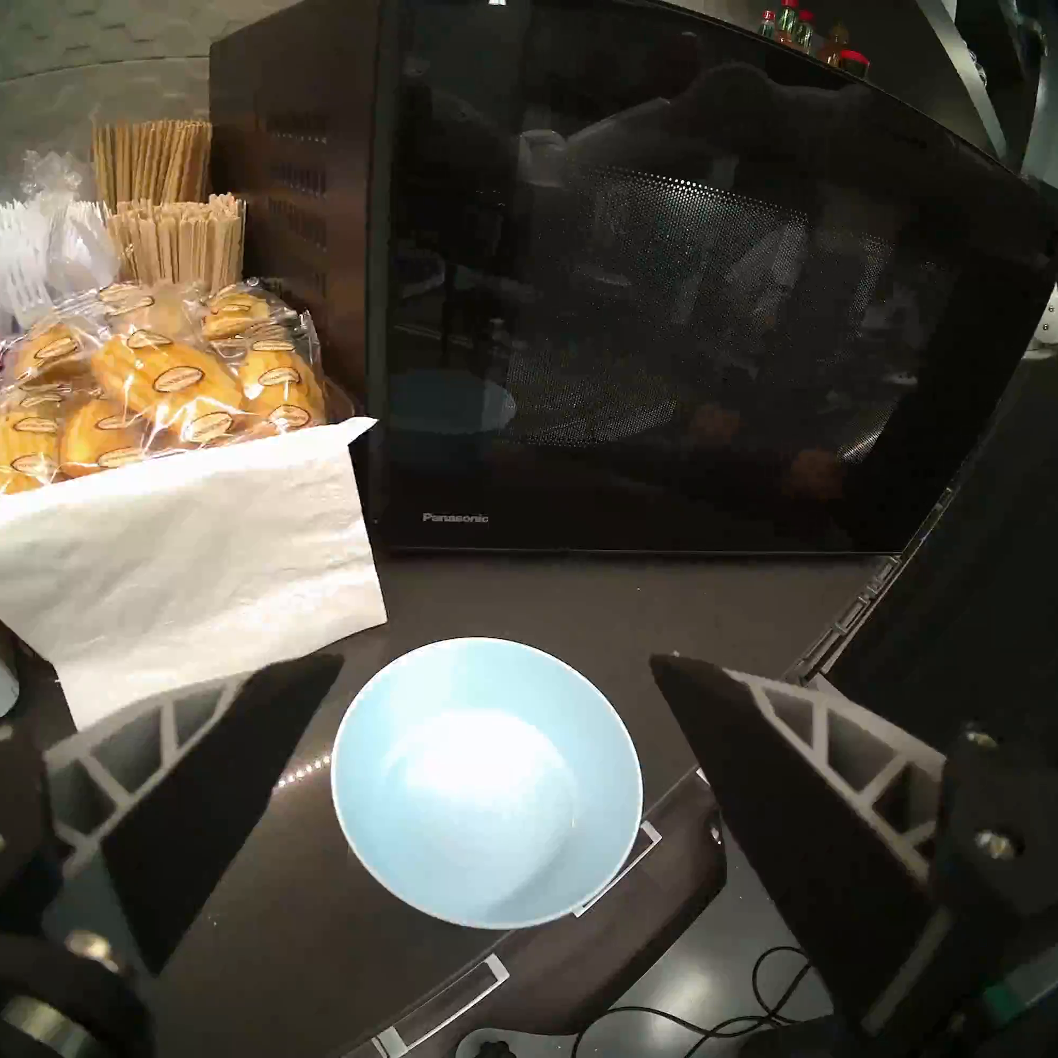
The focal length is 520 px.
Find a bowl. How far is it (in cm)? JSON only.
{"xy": [487, 783], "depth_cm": 22.9}
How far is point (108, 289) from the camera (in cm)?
24.7
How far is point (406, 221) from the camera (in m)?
0.217
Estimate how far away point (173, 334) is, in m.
0.247
